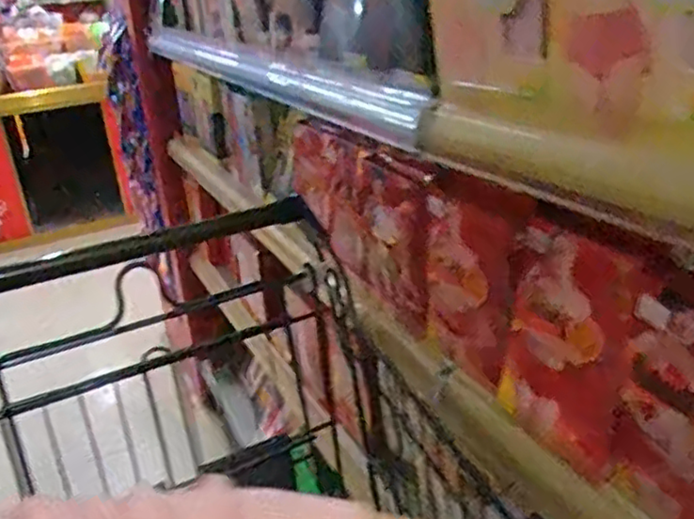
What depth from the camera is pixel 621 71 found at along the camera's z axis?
36.6cm

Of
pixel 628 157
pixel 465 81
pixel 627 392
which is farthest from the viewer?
pixel 465 81

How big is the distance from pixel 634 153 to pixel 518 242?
162mm

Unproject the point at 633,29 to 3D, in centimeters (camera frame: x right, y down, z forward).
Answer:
(15.2, -12.2, 35.0)

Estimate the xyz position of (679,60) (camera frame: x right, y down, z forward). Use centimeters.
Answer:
(16.6, -9.9, 32.9)

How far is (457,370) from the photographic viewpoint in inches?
24.73

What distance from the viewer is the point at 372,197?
730mm

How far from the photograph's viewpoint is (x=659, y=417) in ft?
1.372

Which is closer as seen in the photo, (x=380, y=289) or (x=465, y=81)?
(x=465, y=81)

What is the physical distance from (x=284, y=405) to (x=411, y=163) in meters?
0.307

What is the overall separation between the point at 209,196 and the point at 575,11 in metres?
1.412

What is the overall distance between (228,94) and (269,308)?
54.9 centimetres

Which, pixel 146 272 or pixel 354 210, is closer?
pixel 146 272

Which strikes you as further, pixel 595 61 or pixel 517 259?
pixel 517 259

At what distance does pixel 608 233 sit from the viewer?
435mm

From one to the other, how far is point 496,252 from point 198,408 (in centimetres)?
36.3

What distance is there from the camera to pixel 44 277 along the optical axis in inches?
27.50

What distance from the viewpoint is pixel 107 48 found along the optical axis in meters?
1.959

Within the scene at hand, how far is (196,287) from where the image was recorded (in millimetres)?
814

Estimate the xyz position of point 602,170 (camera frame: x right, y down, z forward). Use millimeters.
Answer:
(154, -54, 398)

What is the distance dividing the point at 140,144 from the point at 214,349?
1488mm

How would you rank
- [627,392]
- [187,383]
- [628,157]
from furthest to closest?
[187,383]
[627,392]
[628,157]

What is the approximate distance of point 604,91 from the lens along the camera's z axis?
38.1cm
